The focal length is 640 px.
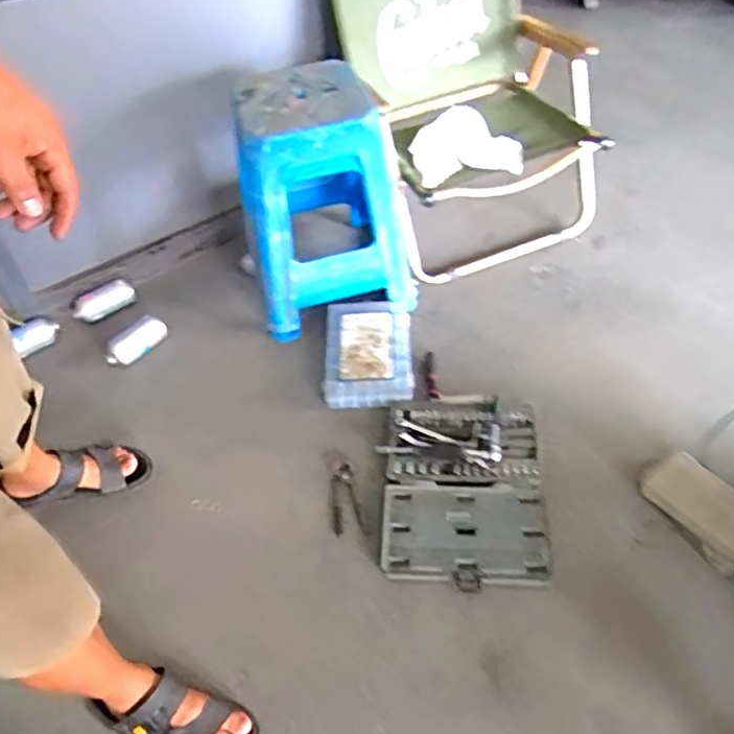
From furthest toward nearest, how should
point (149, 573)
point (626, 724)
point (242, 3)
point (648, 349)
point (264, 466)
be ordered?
point (242, 3)
point (648, 349)
point (264, 466)
point (149, 573)
point (626, 724)

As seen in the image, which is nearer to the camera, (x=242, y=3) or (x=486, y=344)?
(x=486, y=344)

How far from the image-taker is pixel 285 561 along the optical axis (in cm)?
115.9

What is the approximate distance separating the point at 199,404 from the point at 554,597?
85.6 centimetres

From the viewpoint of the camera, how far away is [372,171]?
130.2 centimetres

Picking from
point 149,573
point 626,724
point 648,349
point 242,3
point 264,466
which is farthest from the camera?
point 242,3

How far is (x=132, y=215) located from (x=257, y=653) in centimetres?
120.6

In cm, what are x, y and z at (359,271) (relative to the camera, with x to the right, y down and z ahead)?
(-1.6, -21.2, 141.9)

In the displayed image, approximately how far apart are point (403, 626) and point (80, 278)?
3.918ft

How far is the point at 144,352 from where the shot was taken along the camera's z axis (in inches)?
59.79

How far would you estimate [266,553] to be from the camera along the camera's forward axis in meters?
1.168

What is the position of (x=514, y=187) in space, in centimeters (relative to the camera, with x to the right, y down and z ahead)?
(34.5, -42.1, 148.4)

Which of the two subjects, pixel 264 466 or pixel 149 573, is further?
pixel 264 466

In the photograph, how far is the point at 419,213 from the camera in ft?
5.338

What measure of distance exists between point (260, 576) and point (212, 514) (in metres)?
0.169

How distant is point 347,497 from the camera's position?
1223 millimetres

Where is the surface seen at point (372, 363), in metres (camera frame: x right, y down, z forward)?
(0.012, -0.007, 1.397)

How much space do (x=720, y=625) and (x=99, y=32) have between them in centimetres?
210.3

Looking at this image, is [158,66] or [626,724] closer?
[626,724]

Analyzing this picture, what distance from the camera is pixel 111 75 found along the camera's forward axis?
5.968ft

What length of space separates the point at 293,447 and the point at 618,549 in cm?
66.1

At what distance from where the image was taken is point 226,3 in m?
1.759

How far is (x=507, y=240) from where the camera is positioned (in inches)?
64.69
